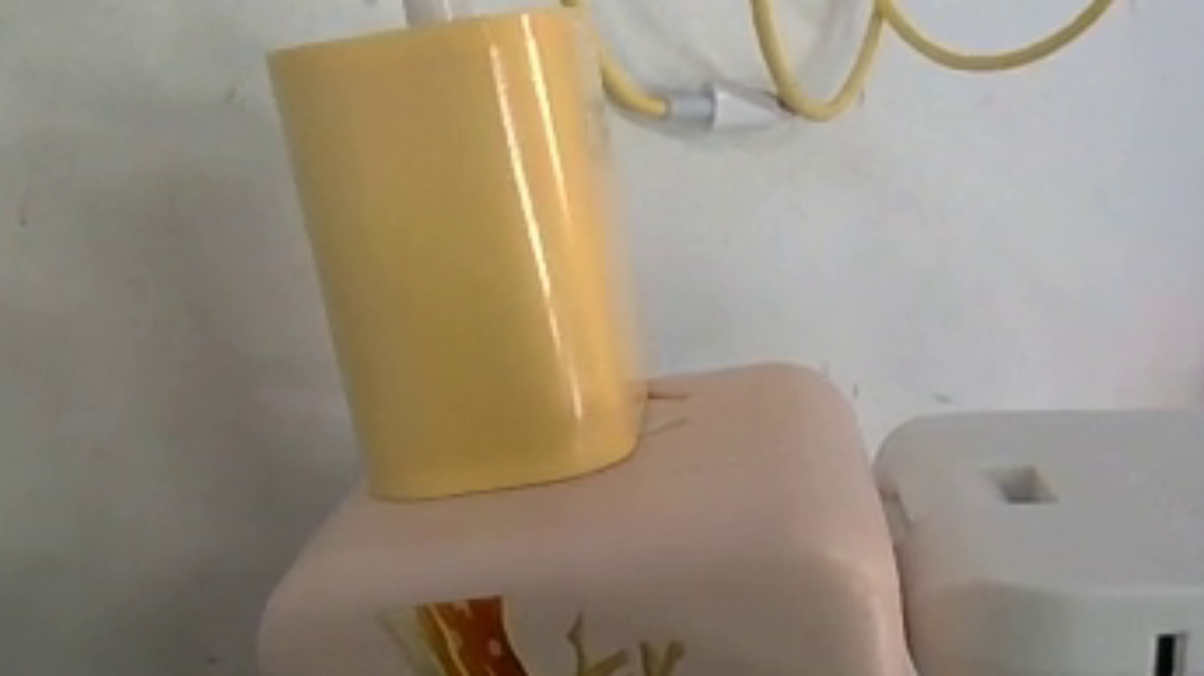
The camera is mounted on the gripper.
right or left: where does the yellow cylindrical plug have to go to get to the white adapter?
Answer:
right
Which way in the image, up or down, should the robot move the white adapter to put it at the yellow cylindrical plug?
Answer:
up
Does the yellow cylindrical plug span more than 1.6 cm in width?
Answer:
yes
